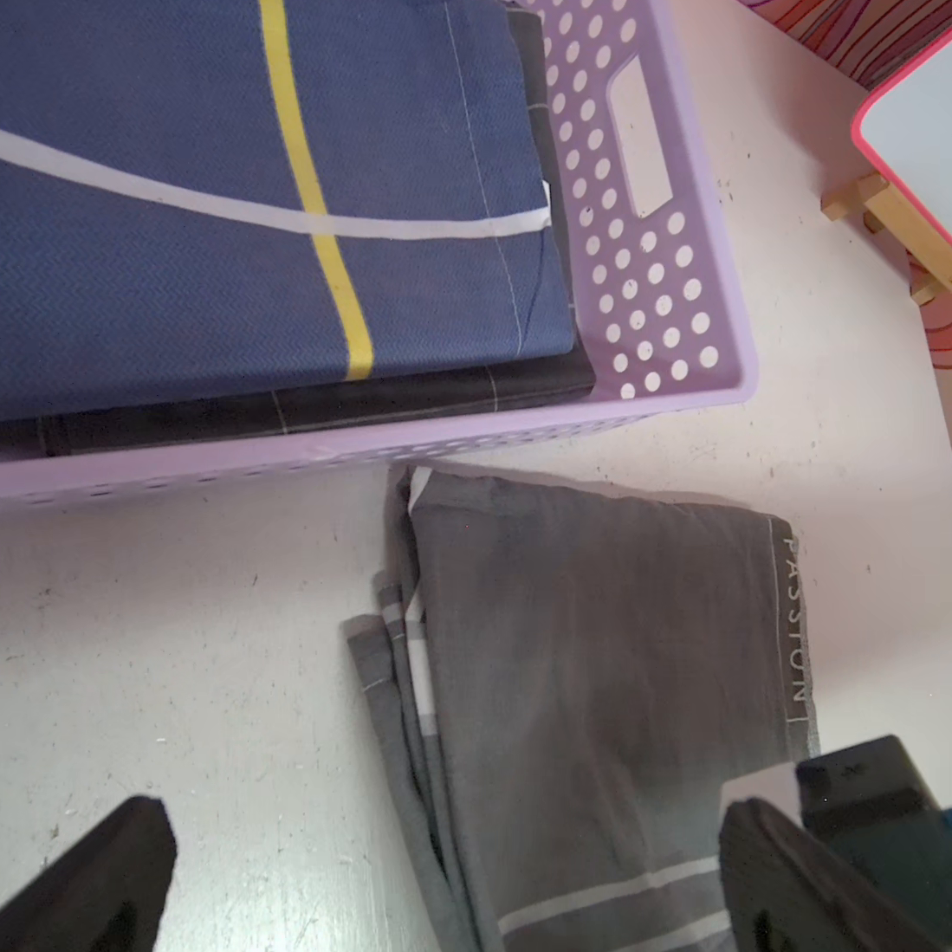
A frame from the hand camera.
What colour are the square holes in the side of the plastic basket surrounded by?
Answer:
Purple, but the small holes are round, not square
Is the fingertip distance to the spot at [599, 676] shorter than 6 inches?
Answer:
no
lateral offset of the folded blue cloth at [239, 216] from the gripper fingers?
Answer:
left: 2.5 inches
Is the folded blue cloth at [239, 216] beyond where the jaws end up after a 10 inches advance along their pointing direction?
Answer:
no
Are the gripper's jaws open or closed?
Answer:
The gripper is open, with its two jaws spread apart.
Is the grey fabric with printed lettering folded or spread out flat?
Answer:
Folded
